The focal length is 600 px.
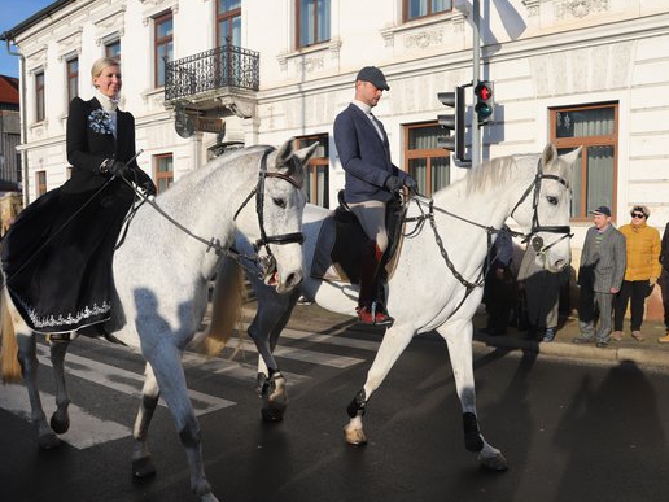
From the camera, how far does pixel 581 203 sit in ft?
38.1

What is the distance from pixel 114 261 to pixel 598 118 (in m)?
10.2

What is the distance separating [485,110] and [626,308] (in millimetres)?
4078

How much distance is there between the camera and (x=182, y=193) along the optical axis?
3.87m

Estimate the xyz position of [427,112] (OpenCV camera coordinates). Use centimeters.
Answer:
(210, -314, 1359)

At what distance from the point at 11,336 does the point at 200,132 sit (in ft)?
48.8

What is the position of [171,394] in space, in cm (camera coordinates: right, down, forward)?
(-99, 87, 358)

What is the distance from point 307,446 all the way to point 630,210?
25.8 ft

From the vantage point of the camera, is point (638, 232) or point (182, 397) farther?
point (638, 232)

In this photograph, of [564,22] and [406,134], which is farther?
[406,134]

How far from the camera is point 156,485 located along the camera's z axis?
4052 mm

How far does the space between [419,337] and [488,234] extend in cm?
501

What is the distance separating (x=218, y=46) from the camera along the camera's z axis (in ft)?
61.5

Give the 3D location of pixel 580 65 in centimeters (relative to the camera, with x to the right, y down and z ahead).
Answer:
(461, -348, 1133)

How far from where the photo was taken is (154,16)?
69.1ft

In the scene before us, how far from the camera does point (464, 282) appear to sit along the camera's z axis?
4.67 metres

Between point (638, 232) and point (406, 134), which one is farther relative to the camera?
point (406, 134)

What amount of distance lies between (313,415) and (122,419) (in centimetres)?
176

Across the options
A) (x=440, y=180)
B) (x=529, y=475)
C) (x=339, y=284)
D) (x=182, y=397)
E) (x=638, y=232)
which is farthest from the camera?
(x=440, y=180)

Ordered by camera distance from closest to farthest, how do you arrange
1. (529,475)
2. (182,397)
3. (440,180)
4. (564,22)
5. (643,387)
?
(182,397) → (529,475) → (643,387) → (564,22) → (440,180)

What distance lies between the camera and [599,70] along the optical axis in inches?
437

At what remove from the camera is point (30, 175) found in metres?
29.3

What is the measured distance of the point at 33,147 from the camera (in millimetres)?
28743
